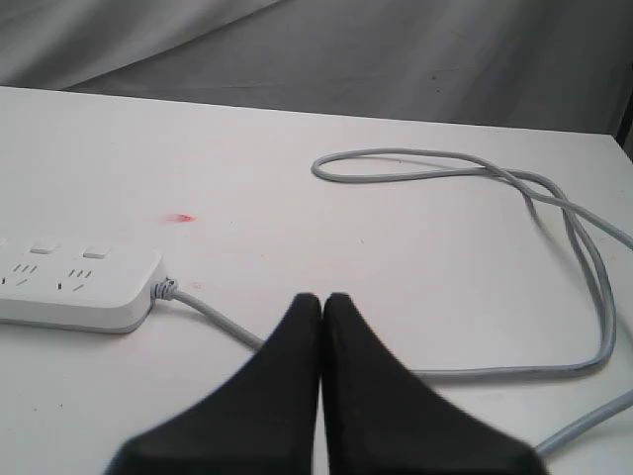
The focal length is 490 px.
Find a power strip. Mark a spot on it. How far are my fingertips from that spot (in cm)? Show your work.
Where the fingertips would meet: at (322, 354), depth ≈ 12.0 cm
Power strip: at (73, 286), depth ≈ 34.4 cm
Ahead = object depth − fingertip depth = 34.4 − 12.0 = 22.4 cm
Right of the fingertips ≈ -17.1 cm
Down from the fingertips ≈ 1.4 cm
Straight-line distance = √(ahead² + right² + down²) = √(22.4² + (-17.1)² + 1.4²) = 28.2 cm
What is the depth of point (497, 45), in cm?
114.0
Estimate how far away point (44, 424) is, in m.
0.289
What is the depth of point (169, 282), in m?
0.374
